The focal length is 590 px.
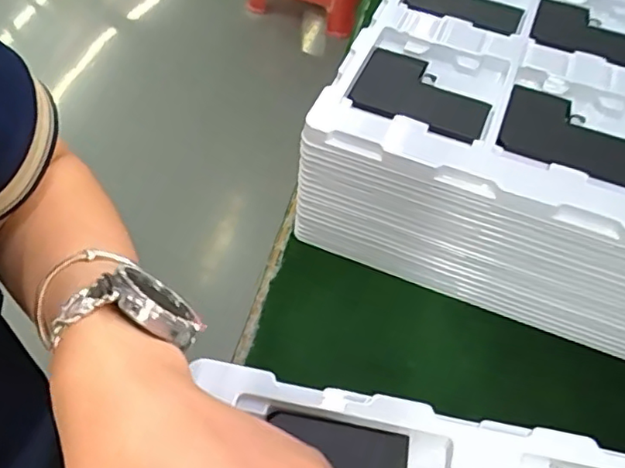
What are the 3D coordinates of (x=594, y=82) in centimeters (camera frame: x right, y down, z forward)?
(19.6, -10.5, 41.8)

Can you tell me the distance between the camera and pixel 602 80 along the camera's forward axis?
41.9 cm

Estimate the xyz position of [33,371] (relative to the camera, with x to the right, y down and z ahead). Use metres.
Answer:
(-0.169, 0.084, 0.356)

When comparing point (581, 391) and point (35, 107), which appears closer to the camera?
point (35, 107)

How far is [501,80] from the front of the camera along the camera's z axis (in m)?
0.417

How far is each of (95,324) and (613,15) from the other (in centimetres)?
46.9

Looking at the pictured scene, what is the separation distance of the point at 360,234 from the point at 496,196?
102 mm

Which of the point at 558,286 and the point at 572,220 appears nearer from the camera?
the point at 572,220

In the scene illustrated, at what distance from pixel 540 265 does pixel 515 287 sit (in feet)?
0.095

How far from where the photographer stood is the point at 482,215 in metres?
0.362

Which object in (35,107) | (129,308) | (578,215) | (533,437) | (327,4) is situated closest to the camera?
(129,308)

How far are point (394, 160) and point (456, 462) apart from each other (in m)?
0.175

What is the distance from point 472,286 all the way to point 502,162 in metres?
0.093

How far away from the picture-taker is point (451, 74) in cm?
42.4

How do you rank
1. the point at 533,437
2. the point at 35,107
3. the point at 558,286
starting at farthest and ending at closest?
1. the point at 558,286
2. the point at 35,107
3. the point at 533,437

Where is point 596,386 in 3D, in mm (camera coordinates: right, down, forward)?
(193, 104, 405)

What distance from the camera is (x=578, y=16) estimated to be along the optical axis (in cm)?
49.5

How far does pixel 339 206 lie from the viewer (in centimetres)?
40.3

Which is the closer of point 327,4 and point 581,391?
point 581,391

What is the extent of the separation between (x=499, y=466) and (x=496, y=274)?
15.7 centimetres

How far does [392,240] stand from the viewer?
0.408 meters

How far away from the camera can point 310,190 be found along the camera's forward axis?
0.404 m

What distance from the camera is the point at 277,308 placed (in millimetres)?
450
